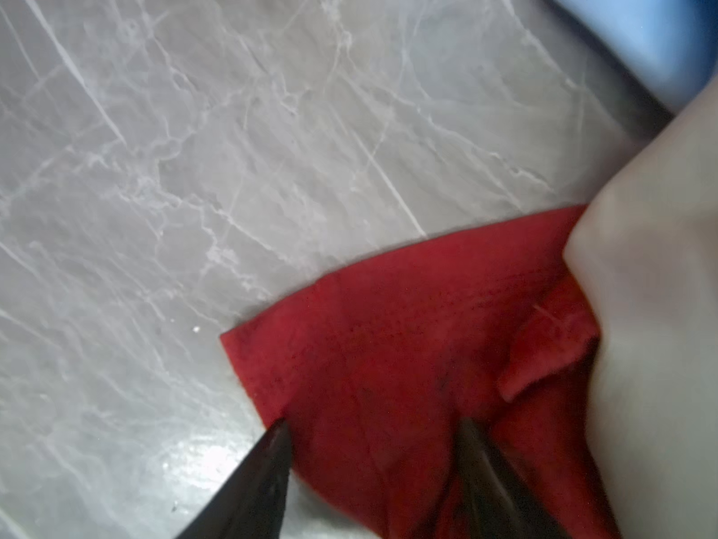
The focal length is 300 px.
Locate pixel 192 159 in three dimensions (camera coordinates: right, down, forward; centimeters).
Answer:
(-5.6, -3.5, 10.4)

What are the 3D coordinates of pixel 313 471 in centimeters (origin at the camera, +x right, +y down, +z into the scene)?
(-1.4, 5.8, 9.6)

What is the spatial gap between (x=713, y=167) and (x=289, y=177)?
11.6 centimetres

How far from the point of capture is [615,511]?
0.223 ft

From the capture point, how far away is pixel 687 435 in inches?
2.37

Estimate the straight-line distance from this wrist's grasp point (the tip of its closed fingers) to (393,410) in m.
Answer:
0.011

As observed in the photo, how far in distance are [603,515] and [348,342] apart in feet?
0.245

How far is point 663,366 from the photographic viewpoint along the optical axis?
0.062 meters

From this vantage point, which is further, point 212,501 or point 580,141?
point 580,141

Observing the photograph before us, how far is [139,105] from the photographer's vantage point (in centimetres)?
10.5

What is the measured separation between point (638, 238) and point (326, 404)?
9.9cm

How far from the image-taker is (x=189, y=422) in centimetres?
10.2

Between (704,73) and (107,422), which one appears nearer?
(704,73)

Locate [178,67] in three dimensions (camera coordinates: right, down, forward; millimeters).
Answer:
(-61, -65, 105)

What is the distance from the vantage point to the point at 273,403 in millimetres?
98

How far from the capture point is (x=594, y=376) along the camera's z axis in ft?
0.222

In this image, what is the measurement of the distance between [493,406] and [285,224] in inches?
3.30

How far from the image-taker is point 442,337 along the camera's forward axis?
9.4 centimetres

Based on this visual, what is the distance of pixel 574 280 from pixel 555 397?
3.0 centimetres

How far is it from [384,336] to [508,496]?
0.048m

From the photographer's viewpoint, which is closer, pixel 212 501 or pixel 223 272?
pixel 212 501

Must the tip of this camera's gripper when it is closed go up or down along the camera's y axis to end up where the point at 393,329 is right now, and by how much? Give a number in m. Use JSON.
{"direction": "up", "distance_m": 0.030}

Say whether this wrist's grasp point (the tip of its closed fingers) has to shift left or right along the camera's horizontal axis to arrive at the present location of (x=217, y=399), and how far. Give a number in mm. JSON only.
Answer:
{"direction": "left", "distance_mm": 50}

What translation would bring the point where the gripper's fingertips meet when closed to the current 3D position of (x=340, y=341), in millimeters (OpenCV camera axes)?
(-10, -27, 1)

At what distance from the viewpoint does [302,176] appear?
0.337 feet
